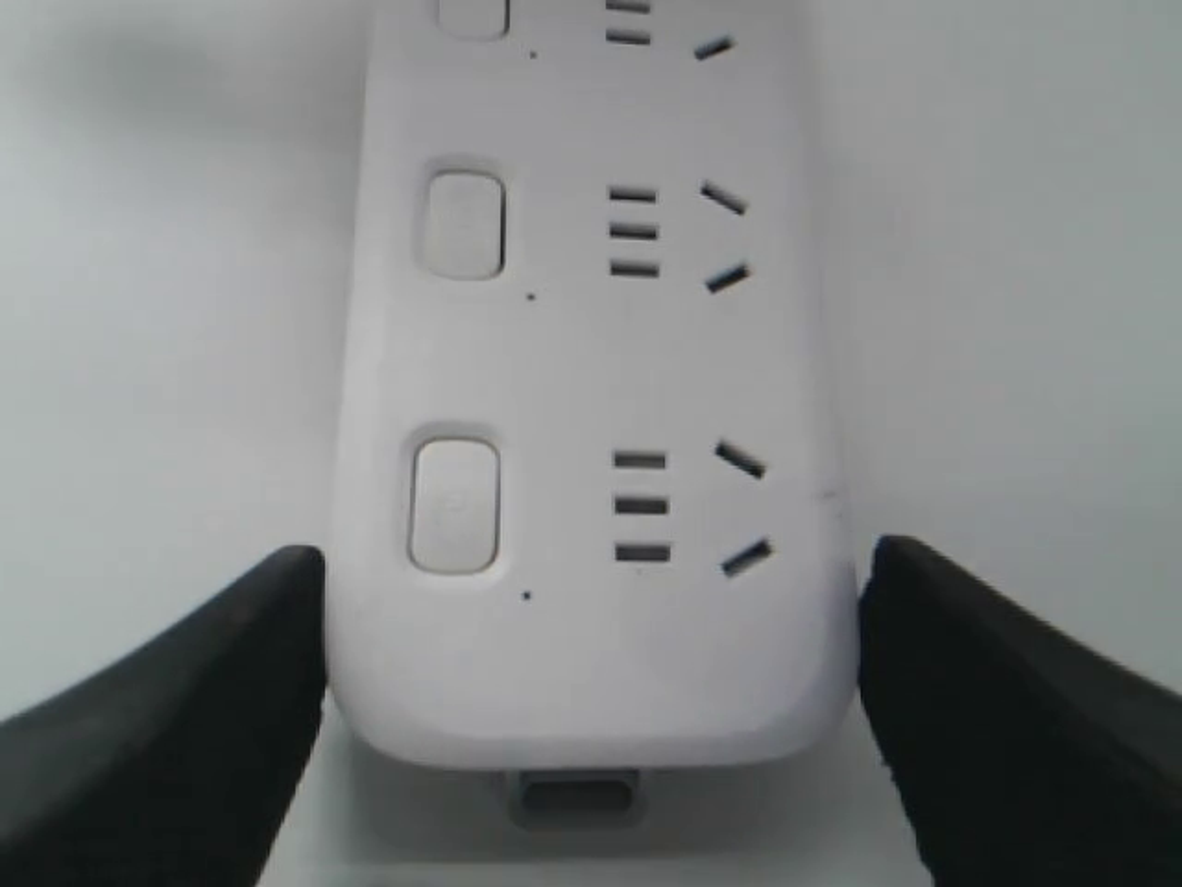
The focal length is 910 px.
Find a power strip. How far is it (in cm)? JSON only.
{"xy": [593, 571], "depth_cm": 11.7}
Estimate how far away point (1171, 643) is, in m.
0.159
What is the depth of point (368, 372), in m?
0.124
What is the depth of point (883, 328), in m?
0.171
